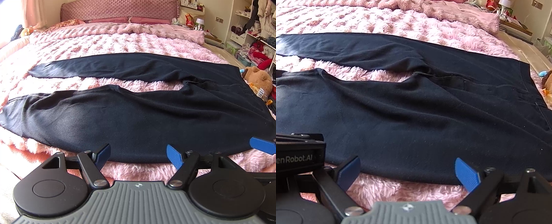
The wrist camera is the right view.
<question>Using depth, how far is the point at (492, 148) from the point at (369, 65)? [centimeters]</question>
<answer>28.8</answer>
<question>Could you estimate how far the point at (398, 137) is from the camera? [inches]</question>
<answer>9.9</answer>
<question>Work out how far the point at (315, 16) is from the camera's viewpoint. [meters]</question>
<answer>0.674</answer>
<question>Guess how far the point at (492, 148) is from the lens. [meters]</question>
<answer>0.235</answer>
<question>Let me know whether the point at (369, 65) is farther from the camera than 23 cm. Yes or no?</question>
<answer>Yes</answer>
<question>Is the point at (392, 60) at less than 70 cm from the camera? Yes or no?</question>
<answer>Yes</answer>
